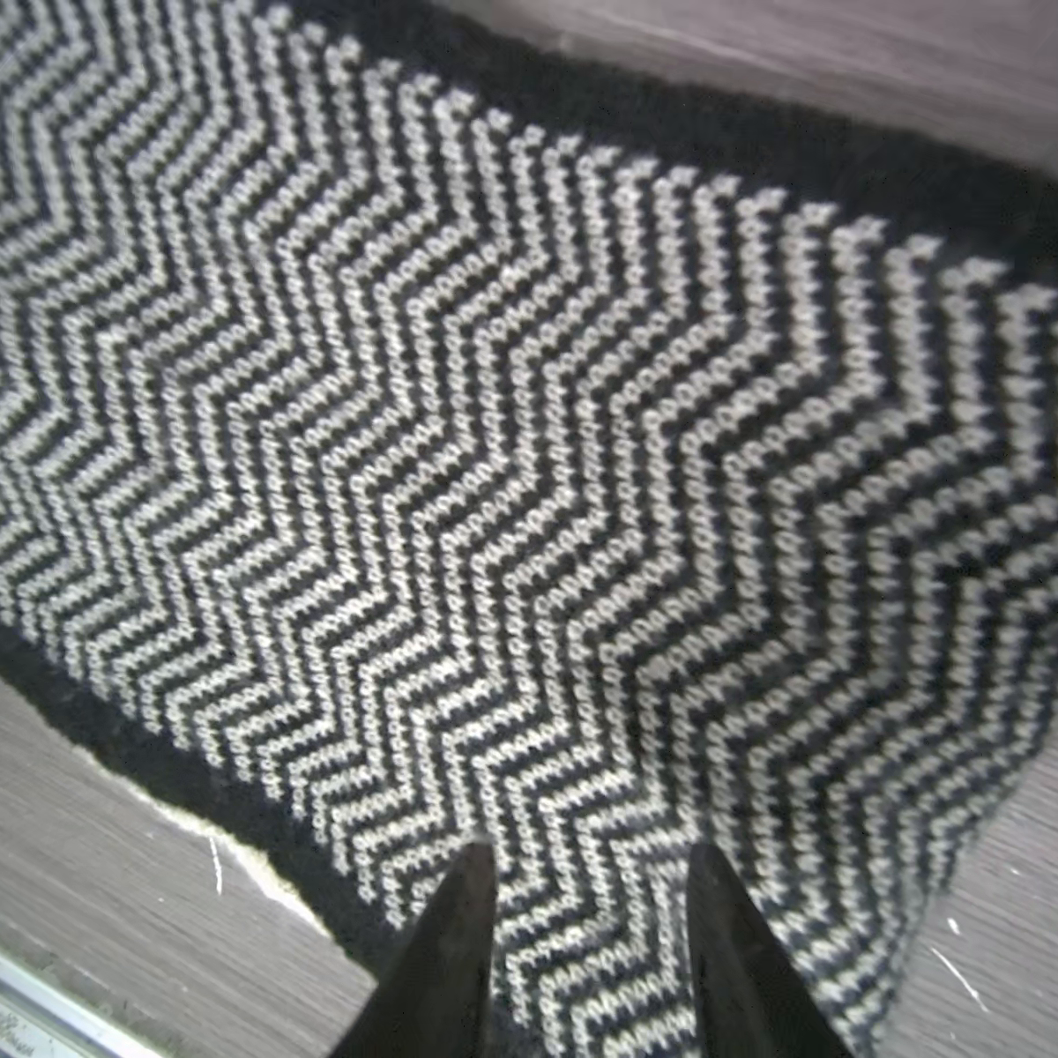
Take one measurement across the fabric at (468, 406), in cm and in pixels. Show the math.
Real size: about 22.2 cm
Edge pixels: (331, 927), (560, 59)
Apparent size = sqrt((560 - 331)^2 + (927 - 59)^2) = 898 px
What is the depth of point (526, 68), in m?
0.129
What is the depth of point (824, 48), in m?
0.126
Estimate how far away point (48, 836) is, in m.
0.219
